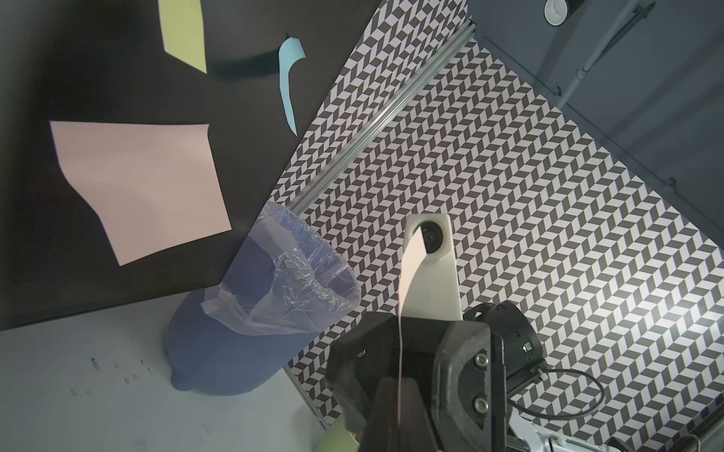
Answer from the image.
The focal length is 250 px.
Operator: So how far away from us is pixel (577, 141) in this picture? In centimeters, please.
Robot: 62 cm
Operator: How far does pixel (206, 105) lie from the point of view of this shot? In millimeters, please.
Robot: 170 mm
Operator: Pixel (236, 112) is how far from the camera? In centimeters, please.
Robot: 19 cm
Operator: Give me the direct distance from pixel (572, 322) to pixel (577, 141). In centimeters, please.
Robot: 41 cm
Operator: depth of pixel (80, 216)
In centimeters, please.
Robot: 15 cm
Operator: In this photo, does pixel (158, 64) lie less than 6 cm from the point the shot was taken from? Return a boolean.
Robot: False
